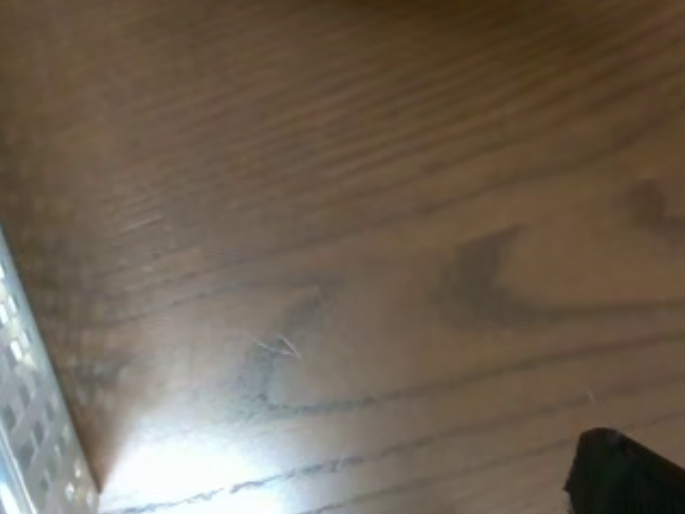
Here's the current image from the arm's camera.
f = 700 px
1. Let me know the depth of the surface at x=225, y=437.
27.9 cm
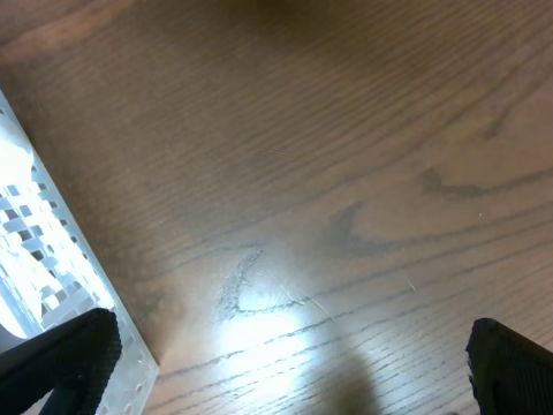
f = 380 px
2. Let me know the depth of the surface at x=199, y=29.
24.8 cm
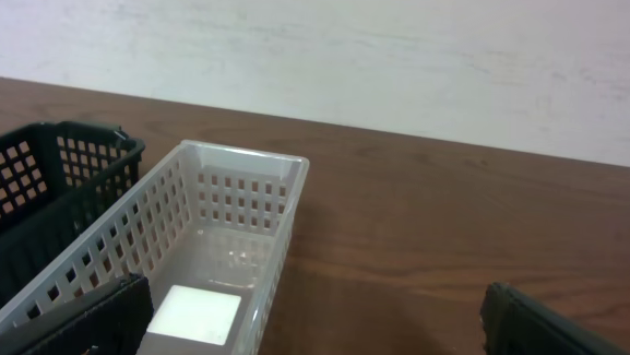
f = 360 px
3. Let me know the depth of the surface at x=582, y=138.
56.9 cm
